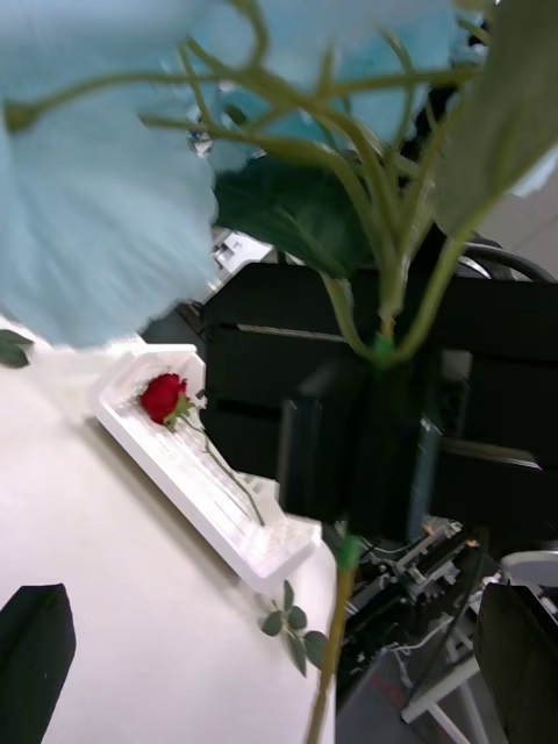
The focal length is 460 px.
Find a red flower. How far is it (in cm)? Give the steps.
Position in the image: (162, 396)
Opposite edges: (147, 414), (179, 378)
Span in pixels = sqrt((179 - 147)^2 + (414 - 378)^2) = 48 px
Real span: about 7.9 cm
Depth = focal length * real span / span in pixels = 460 * 7.9 / 48 = 75.7 cm
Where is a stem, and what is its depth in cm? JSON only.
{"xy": [250, 500], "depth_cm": 81.1}
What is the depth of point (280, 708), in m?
0.496
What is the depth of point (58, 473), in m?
0.496
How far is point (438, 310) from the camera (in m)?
0.106
